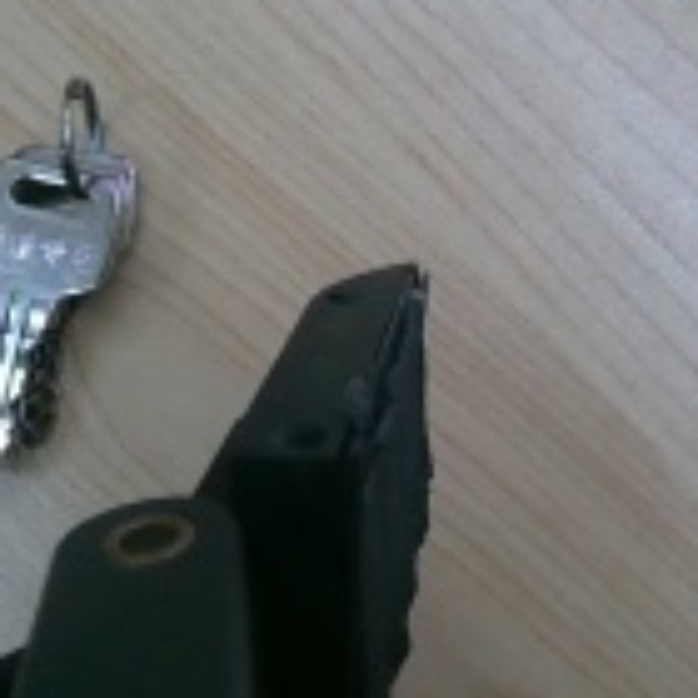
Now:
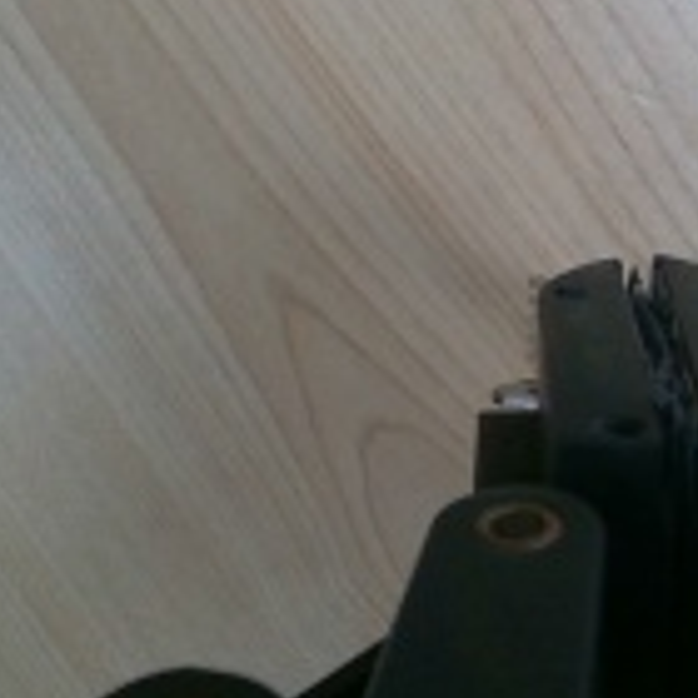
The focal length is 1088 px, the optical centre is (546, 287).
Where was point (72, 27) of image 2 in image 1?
out of view
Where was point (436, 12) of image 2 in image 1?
out of view
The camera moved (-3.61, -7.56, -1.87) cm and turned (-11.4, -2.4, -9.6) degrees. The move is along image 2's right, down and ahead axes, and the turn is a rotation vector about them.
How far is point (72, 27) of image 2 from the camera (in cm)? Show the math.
Match in image 1: out of view, so can't triangulate
Depth by eye: about 19.7 cm
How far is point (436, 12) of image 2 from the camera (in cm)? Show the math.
Match in image 1: out of view, so can't triangulate
Depth by eye: about 19.4 cm
